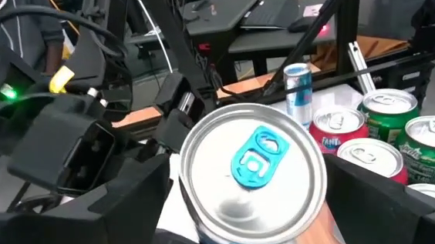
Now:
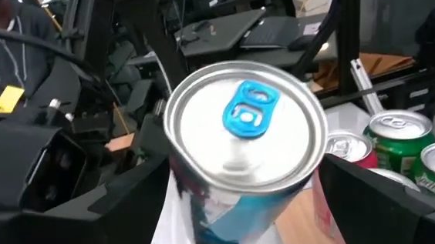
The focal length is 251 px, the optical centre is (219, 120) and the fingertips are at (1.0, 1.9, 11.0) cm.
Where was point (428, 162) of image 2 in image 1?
[411, 132]
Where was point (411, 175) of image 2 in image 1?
[396, 144]
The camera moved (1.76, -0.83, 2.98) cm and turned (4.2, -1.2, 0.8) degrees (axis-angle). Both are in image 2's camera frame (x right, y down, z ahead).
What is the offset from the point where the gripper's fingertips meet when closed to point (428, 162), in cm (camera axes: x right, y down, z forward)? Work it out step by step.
Match in image 1: (411, 132)
Lens distortion: small
Without the rotation = (411, 132) rotated by (-4.2, 1.2, -0.8) degrees = (421, 148)
Parallax in y = 148 - 162 = -14 px
Pixels from centre = 148 - 120 = 28 px
Depth = (focal length × move down - pixels from centre × move ahead) / parallax = (251 × (-0.83) - 28 × 2.98) / (-14) = (-208.33 - 83.44) / (-14) = -291.77 / (-14) = 20.8 cm
Right of the camera ≈ 17.7 cm
Down from the camera ≈ 3.5 cm
Offset = (right, down, depth) - fingertips = (17.7, 3.5, 20.8) - (1.0, 1.9, 11.0) = (16.7, 1.6, 9.8) cm
Between the fingers? no
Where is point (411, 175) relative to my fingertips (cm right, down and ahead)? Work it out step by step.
Match in image 1: (396, 144)
Lens distortion: small, but the shift is too small to rely on once the turn is undone
Estimated depth ≈ 22.7 cm
Right of the camera ≈ 17.7 cm
Down from the camera ≈ 5.1 cm
Offset = (right, down, depth) - fingertips = (17.7, 5.1, 22.7) - (1.0, 1.9, 11.0) = (16.7, 3.2, 11.7) cm
Between the fingers? no
